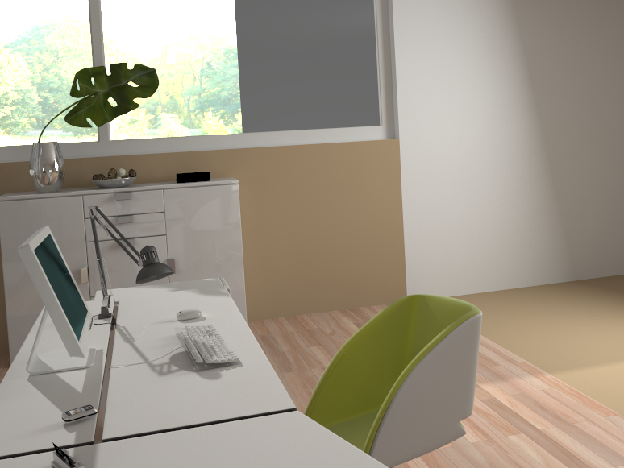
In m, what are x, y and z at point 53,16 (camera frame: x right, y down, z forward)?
(-1.81, -1.52, 4.94)

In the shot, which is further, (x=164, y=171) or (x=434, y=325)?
(x=164, y=171)

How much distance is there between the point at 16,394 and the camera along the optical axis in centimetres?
215

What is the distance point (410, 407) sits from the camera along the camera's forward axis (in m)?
2.14

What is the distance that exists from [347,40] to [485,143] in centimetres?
141

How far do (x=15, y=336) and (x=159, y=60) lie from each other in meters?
2.10

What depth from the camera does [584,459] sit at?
2.97 m

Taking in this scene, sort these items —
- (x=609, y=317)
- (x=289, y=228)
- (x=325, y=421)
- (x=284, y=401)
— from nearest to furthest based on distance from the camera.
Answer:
(x=284, y=401) → (x=325, y=421) → (x=609, y=317) → (x=289, y=228)

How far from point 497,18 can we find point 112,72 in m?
3.05

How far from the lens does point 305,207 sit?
5430 mm

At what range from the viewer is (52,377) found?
7.49 feet

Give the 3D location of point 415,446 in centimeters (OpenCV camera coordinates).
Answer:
(31, 63, 216)

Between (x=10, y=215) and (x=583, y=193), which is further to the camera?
(x=583, y=193)

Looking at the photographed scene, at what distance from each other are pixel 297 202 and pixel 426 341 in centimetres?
302

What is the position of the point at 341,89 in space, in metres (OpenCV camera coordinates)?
(0.23, -1.13, 5.48)

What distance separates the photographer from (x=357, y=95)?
552 cm

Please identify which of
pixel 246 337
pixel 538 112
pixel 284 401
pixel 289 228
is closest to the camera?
pixel 284 401

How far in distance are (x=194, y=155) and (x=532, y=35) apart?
9.62 ft

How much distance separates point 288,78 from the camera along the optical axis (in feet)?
17.6

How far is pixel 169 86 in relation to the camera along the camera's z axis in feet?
17.0

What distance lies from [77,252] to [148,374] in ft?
8.84

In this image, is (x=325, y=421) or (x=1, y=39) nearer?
(x=325, y=421)

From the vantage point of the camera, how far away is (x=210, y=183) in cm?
486
